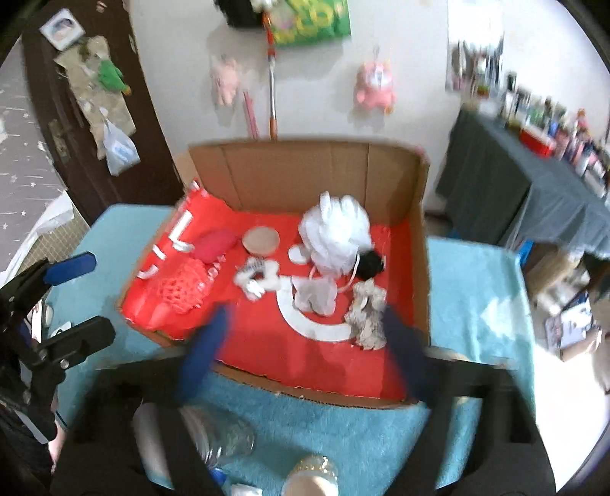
[request] Quick one: depth of point x=280, y=190?
[reply] About 0.358 metres.
[request] What distance separates point x=168, y=231 from the camera?
[reply] About 0.324 metres.
[request] Distance of point x=416, y=352 from camera < 0.1 metres? Return a boolean.
[reply] True
[request] Depth to point x=376, y=362, please.
[reply] About 0.223 metres.
[request] Straight-line distance, point x=287, y=275 to point x=270, y=273?
[reply] About 0.026 metres.
